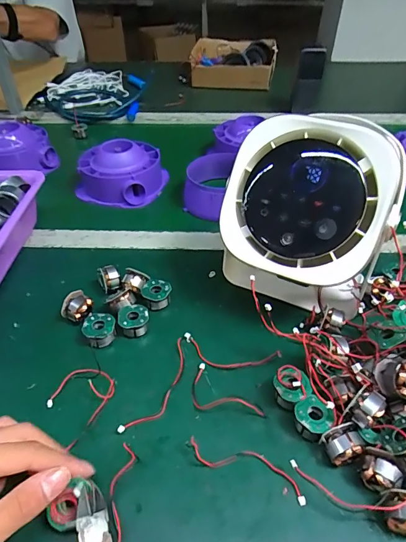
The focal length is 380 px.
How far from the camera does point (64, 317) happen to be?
40.8 cm

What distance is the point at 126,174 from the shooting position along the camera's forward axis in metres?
0.569

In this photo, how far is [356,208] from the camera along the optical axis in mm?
320

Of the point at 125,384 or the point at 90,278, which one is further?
the point at 90,278

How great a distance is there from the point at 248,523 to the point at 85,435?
0.475 ft

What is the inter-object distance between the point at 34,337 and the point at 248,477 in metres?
0.251

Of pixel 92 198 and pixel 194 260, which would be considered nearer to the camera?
pixel 194 260

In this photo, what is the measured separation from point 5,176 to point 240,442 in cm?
43.0

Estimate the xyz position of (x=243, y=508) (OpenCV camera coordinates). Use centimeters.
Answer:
(3.0, 17.4, 28.0)

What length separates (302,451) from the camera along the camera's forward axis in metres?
0.313

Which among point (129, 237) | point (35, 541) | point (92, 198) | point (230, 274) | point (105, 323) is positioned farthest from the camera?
point (92, 198)

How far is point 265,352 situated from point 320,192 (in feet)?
0.526

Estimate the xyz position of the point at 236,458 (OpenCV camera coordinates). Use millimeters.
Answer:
(27, 151, 307)

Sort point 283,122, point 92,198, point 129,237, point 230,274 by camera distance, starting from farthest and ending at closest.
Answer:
point 92,198, point 129,237, point 230,274, point 283,122

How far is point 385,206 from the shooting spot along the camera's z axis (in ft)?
1.031

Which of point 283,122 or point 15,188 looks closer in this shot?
point 283,122

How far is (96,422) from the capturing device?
1.071ft

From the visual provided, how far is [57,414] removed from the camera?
336mm

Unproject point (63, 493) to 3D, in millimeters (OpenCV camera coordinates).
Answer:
(-95, 151, 257)

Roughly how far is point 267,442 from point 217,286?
0.632 ft

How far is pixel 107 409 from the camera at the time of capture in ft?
1.102

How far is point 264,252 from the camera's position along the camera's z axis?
362 millimetres

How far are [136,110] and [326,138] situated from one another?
0.601 m
